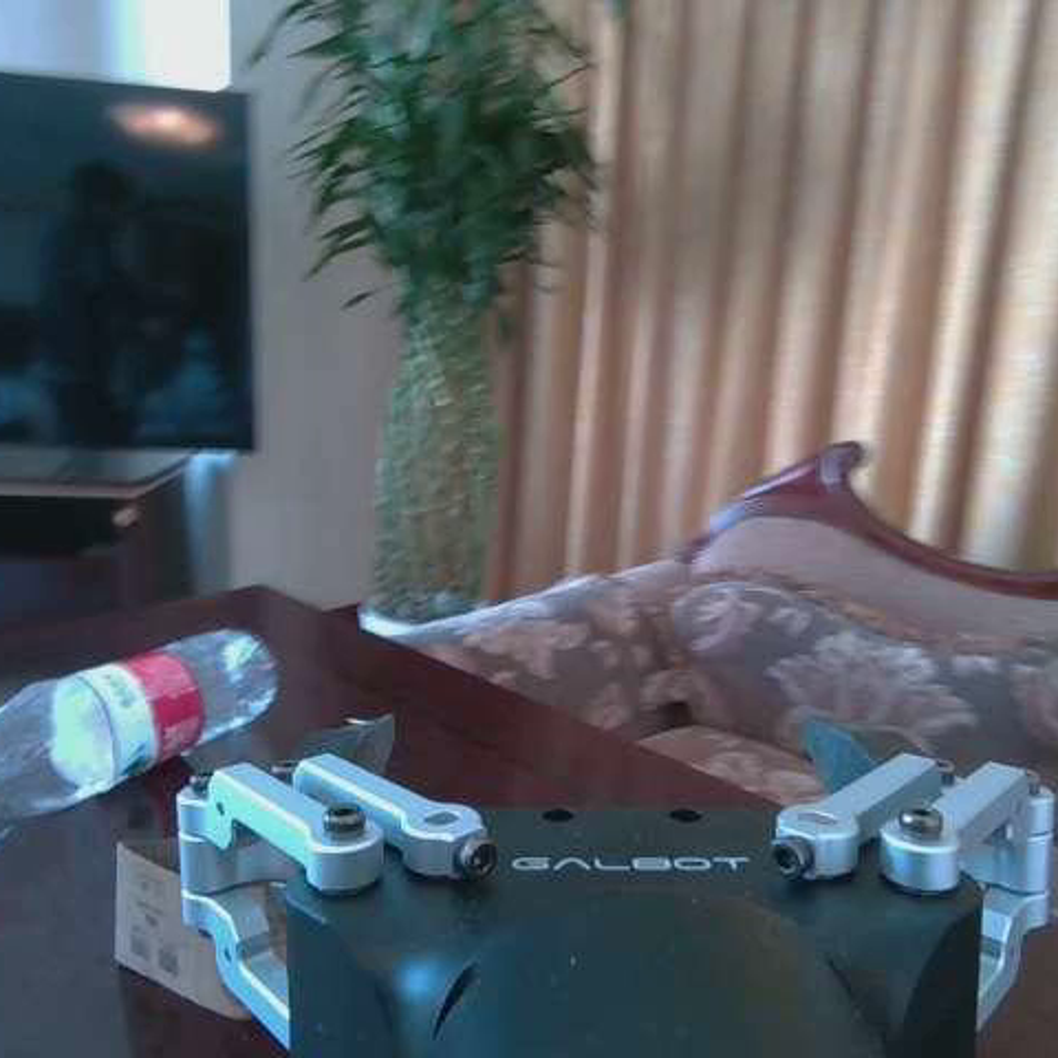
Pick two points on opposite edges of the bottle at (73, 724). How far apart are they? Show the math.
True span ≈ 6.6 cm
Edge pixels: (55, 676), (99, 794)
Span in pixels = √((99 - 55)² + (794 - 676)²) = 126 px
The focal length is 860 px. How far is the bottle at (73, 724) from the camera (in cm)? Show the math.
Depth = focal length · true span / span in pixels = 860 · 6.6 / 126 = 45.0 cm
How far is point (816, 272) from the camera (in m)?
2.173
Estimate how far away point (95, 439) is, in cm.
232.2
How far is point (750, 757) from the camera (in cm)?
139.2
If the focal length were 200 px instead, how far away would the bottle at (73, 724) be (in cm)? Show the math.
Depth = focal length · true span / span in pixels = 200 · 6.6 / 126 = 10.5 cm
